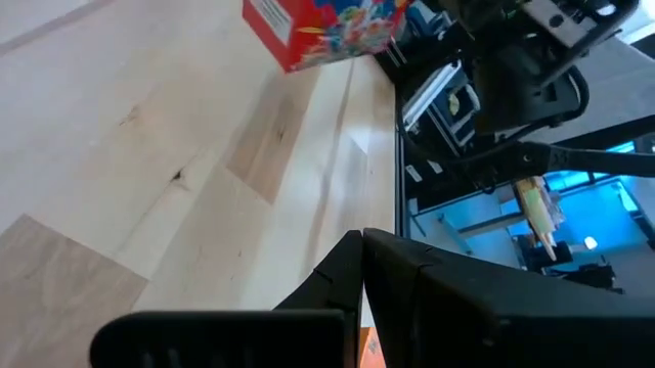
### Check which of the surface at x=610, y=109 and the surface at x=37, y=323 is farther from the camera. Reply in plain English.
The more distant is the surface at x=610, y=109.

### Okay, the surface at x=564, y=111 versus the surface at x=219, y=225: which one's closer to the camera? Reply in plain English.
The closer one is the surface at x=219, y=225.

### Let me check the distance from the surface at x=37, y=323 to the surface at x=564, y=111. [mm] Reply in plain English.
Around 305 mm.

